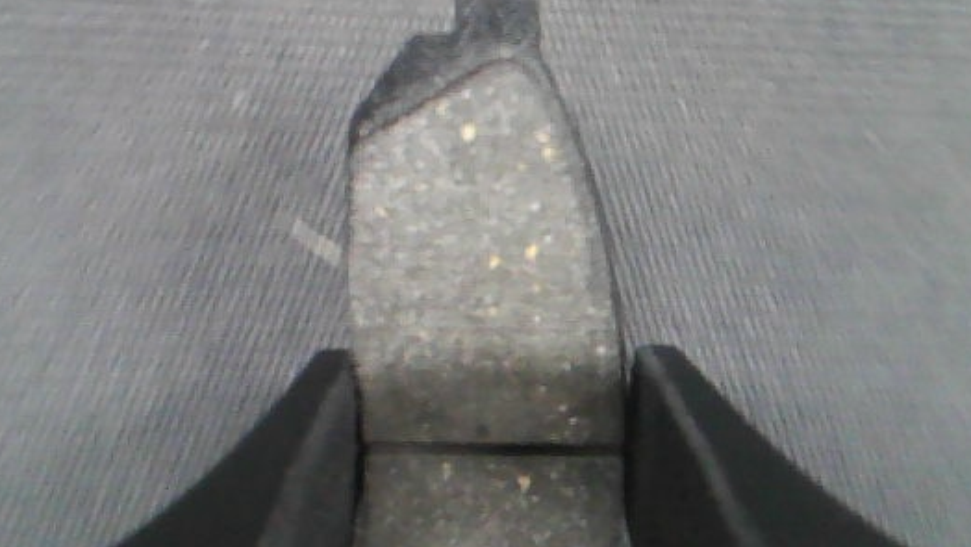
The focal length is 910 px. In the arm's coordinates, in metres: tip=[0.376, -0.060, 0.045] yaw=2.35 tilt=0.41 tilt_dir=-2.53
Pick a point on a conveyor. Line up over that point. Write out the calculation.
Conveyor: pixel (855, 56)
Spot straight below the gripper: (502, 411)
Offset right in the image ≈ 0.067 m
Offset up in the image ≈ 0.055 m
Image right, in the arm's axes = (cos(yaw), sin(yaw)) = (cos(2.35), sin(2.35)) = (-0.703, 0.711)
Image up, in the arm's axes = (-sin(yaw), cos(yaw)) = (-0.711, -0.703)
Move = offset right * image right + offset up * image up = 0.067 * (-0.703, 0.711) + 0.055 * (-0.711, -0.703) = (-0.086, 0.009) m
Goal = tip + move = (0.376, -0.060) + (-0.086, 0.009) = (0.290, -0.051) m
Distance to move = sqrt((-0.086)^2 + 0.009^2) = 0.086 m
Lined up before the move (within 0.02 m)? 0.086 >= 0.02, so no
